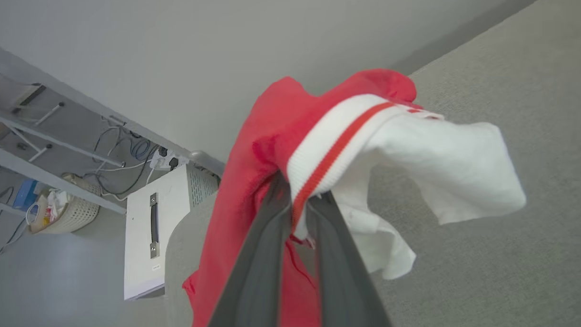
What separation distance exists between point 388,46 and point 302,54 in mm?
186

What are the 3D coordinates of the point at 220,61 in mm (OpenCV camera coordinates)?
(-131, -190, 421)

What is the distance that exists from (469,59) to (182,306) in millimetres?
558

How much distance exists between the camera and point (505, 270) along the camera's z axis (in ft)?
0.72

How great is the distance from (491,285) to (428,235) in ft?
0.22

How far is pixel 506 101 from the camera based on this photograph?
290 millimetres

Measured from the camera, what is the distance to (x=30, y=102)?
5.921 ft

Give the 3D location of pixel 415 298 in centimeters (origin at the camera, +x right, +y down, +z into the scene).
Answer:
(12.7, 13.7, 23.5)

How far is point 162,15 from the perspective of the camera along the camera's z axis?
0.33 meters

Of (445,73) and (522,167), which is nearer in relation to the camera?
(522,167)

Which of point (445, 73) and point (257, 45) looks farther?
point (257, 45)

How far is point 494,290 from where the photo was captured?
21.7cm

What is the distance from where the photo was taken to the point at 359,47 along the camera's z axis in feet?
1.51

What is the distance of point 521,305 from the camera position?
206 mm

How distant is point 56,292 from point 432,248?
133.8 cm

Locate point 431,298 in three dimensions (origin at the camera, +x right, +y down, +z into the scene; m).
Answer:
(0.141, 0.135, 0.232)

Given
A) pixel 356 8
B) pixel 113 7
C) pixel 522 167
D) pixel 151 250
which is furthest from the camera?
pixel 151 250

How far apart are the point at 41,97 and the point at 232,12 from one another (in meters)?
2.47

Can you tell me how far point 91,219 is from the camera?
1.01m

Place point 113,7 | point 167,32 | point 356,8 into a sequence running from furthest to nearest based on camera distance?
point 356,8
point 167,32
point 113,7

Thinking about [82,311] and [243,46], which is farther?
[82,311]

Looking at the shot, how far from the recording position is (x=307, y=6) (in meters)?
0.37

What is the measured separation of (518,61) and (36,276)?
5.680ft
